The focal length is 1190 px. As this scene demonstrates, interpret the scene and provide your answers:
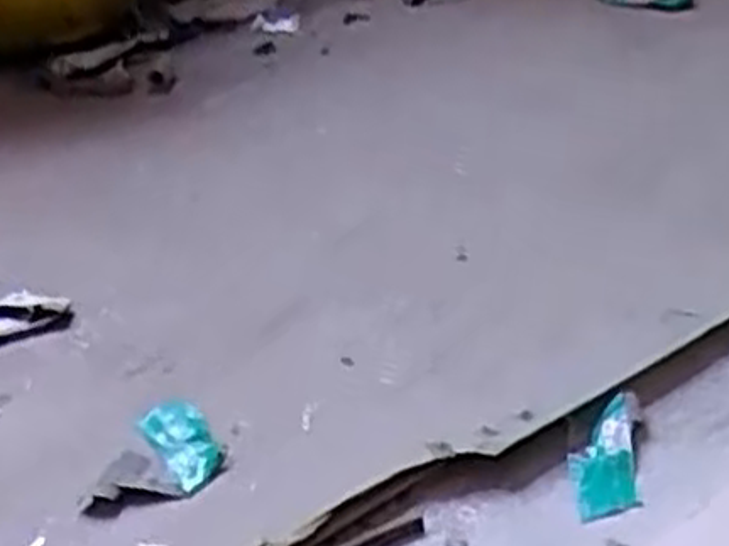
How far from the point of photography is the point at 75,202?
118.4 centimetres

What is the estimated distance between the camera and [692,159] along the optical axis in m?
1.071

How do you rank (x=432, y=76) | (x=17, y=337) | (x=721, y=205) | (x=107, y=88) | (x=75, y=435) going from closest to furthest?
(x=75, y=435)
(x=17, y=337)
(x=721, y=205)
(x=432, y=76)
(x=107, y=88)

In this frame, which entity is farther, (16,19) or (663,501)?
(16,19)

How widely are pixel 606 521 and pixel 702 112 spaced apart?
518mm

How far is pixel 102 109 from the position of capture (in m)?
1.426

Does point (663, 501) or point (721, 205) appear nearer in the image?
point (663, 501)

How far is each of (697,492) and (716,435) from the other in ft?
0.189

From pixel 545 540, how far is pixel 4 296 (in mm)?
539

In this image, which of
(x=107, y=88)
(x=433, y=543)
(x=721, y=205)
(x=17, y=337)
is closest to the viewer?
(x=433, y=543)

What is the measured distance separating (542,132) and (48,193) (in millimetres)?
495

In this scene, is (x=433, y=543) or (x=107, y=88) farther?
(x=107, y=88)

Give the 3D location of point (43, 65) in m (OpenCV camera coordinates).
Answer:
(-0.391, -0.254, 1.484)

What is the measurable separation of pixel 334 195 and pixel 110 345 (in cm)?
32.7

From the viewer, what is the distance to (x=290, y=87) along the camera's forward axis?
55.59 inches

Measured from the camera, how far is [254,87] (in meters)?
1.464

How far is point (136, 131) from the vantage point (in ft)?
4.432

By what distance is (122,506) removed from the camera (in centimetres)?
74.1

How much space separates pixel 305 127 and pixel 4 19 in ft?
1.482

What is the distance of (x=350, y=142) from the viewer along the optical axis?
126.1 cm

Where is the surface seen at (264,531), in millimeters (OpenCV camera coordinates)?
(-58, 153, 704)

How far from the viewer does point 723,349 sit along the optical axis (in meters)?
0.845

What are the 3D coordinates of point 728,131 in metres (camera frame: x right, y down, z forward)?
(0.336, -0.131, 1.083)
